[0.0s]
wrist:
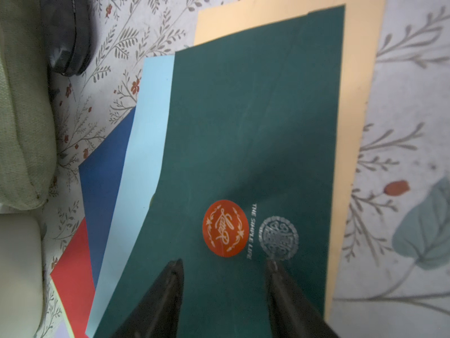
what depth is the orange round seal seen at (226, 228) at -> About 114 millimetres
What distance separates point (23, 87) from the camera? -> About 191 millimetres
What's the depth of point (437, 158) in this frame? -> About 76 millimetres
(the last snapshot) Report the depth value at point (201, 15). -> About 141 millimetres
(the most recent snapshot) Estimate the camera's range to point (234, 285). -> About 109 millimetres
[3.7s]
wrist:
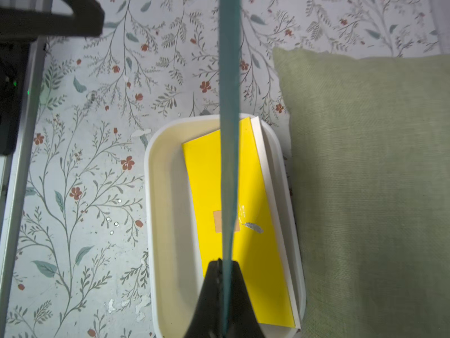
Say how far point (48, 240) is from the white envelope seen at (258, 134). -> About 308 millimetres
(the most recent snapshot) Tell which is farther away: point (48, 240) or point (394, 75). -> Point (48, 240)
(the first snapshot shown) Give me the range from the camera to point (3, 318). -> About 200 millimetres
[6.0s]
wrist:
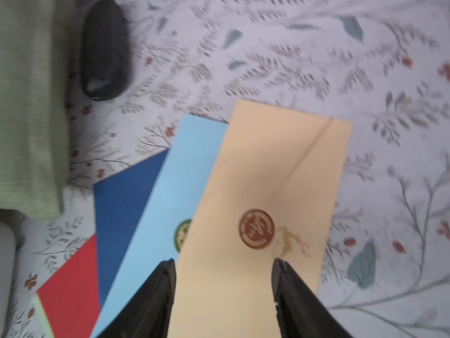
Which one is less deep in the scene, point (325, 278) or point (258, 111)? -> Point (325, 278)
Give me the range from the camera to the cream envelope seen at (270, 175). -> About 177 millimetres
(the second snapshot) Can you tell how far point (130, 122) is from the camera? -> About 287 millimetres
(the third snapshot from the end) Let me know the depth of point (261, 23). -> About 116 millimetres
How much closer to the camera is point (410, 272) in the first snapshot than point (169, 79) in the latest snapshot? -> 163 millimetres
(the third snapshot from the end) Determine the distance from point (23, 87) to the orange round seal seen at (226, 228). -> About 249 millimetres
